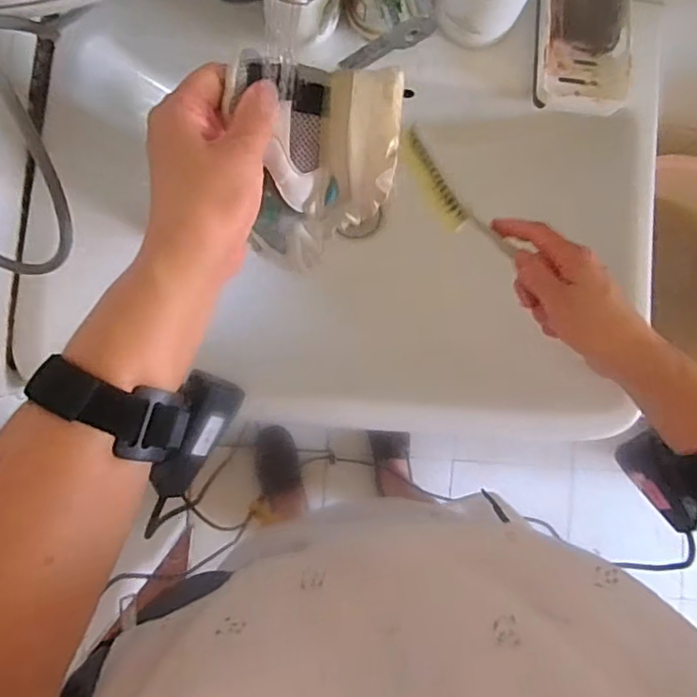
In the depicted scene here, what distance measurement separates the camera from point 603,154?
22.82 inches

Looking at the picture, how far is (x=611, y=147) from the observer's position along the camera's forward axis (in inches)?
22.42

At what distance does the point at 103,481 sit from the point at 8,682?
0.263 feet

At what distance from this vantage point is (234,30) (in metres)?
0.597

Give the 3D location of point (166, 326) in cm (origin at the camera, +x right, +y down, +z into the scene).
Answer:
(-9.1, -1.2, 29.6)

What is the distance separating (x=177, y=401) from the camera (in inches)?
12.72

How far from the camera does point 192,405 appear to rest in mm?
334

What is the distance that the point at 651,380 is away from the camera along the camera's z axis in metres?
0.380

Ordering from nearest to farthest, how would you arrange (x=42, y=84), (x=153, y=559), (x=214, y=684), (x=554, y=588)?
(x=214, y=684) < (x=554, y=588) < (x=42, y=84) < (x=153, y=559)

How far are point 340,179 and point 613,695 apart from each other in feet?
0.981

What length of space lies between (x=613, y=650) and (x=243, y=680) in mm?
175

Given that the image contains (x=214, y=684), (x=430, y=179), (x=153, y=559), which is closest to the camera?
(x=214, y=684)

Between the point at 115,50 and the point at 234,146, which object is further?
the point at 115,50

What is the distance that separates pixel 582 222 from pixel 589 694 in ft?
1.650

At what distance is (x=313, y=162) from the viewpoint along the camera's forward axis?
0.349 meters

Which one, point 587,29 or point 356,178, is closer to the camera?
point 356,178

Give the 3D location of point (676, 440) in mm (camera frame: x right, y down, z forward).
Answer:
(224, 62, 381)

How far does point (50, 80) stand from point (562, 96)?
1.553 ft

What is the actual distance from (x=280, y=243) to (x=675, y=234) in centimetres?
74.2

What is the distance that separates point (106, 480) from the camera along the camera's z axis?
28.0 centimetres

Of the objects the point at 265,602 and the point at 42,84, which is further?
the point at 42,84

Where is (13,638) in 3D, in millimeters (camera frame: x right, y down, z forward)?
(-133, 115, 248)

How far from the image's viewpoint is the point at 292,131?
0.340 metres
